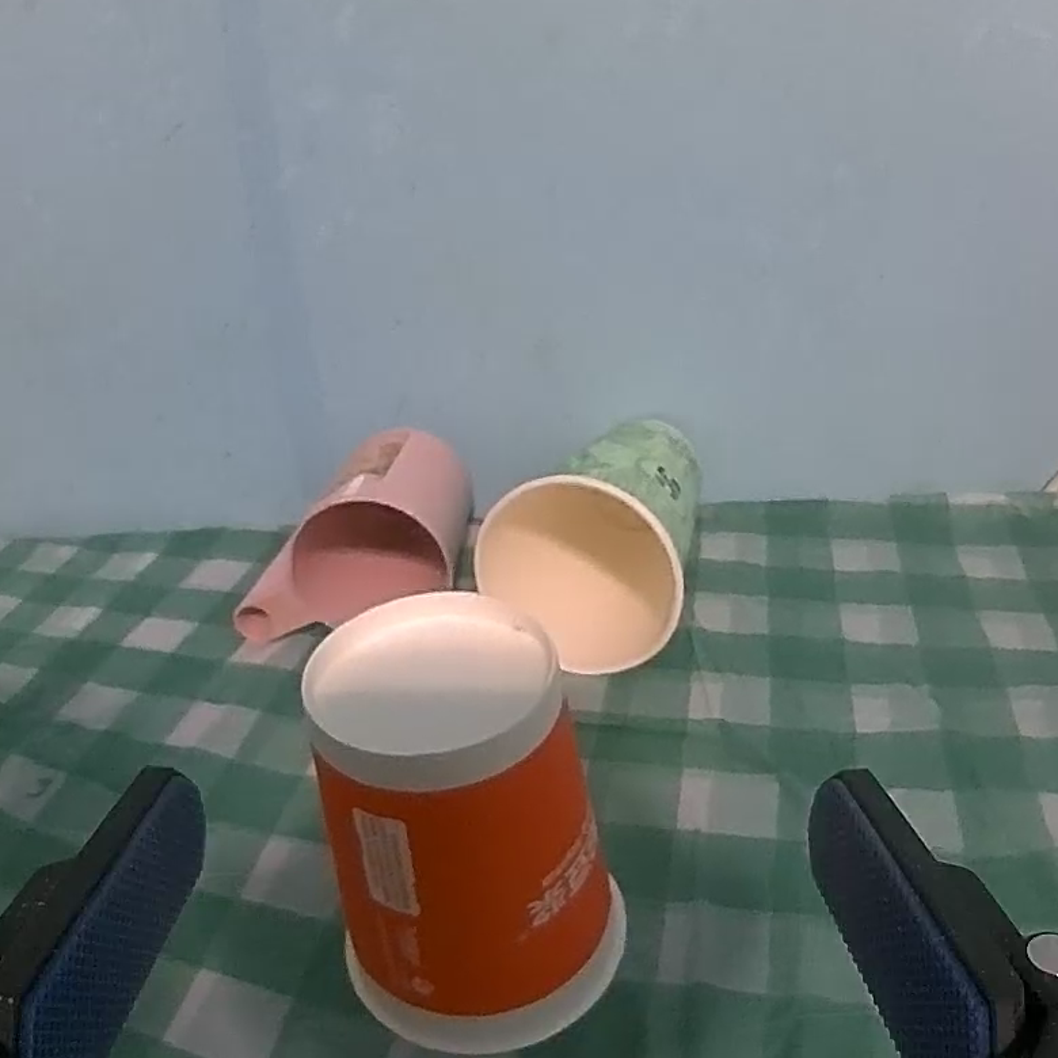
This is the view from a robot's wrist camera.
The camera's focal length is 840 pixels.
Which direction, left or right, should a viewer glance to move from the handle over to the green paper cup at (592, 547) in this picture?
right
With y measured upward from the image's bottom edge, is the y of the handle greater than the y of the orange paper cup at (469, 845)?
yes
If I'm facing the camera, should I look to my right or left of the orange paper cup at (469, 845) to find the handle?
right
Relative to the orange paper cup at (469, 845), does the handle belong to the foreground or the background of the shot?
the background
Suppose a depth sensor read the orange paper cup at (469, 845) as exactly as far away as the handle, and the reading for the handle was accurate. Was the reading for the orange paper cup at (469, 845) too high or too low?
too high
